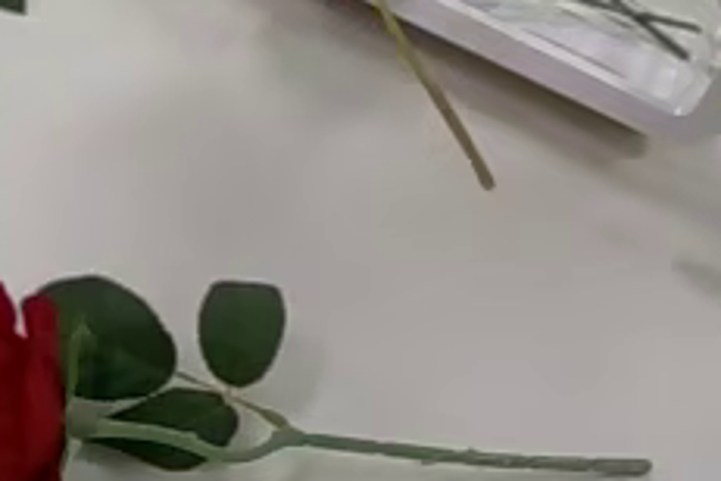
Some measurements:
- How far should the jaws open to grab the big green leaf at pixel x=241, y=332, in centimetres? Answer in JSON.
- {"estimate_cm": 3.0}
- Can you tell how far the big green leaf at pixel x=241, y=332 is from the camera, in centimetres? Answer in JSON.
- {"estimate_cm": 45.5}
